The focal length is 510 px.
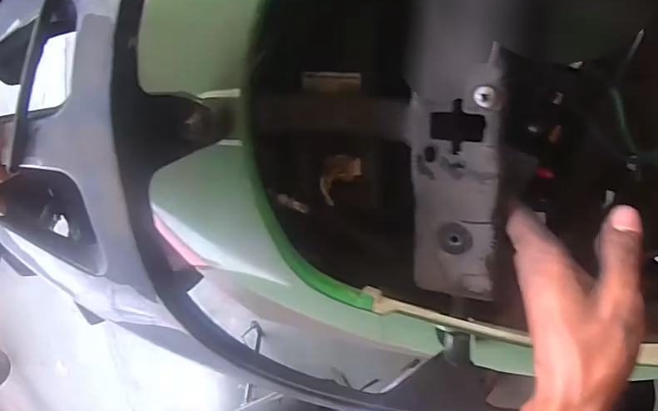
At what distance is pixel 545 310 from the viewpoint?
9.84 inches

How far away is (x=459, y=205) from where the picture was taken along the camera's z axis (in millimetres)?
290

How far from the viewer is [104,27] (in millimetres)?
254

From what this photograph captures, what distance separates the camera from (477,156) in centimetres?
27.5
